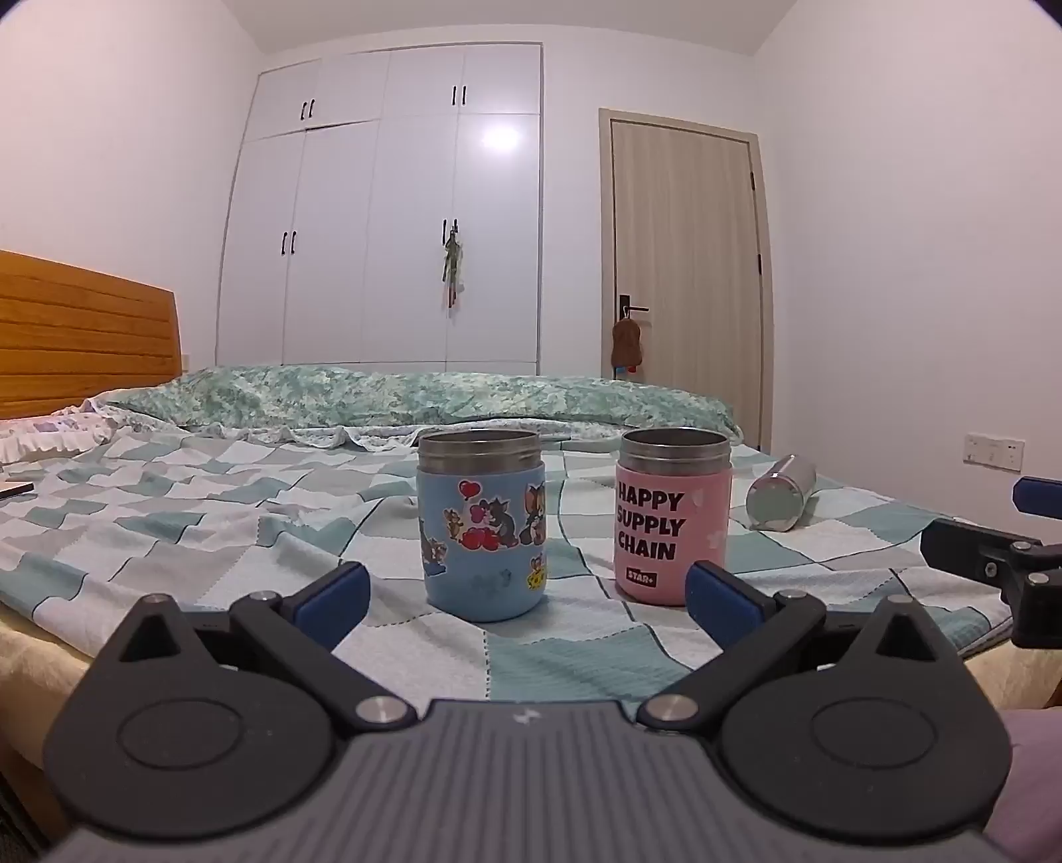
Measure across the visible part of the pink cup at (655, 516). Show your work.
Real size ≈ 7.6 cm
Edges: (614, 515), (728, 519)
Size in the image = √((728 − 614)² + (519 − 515)²) = 114 px
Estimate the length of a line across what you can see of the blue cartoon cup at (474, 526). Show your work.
Real size ≈ 7.6 cm
Edges: (419, 528), (545, 524)
Size in the image = √((545 − 419)² + (528 − 524)²) = 126 px
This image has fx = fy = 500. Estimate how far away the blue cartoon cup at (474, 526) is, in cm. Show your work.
Distance from the camera = focal length × real size ÷ size in the image = 500 × 7.6 ÷ 126 = 30.2 cm
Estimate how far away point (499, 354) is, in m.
2.264
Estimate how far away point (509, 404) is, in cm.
112.9
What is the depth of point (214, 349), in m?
2.204
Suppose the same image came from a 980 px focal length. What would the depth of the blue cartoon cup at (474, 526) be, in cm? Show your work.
Distance from the camera = focal length × real size ÷ size in the image = 980 × 7.6 ÷ 126 = 59.1 cm
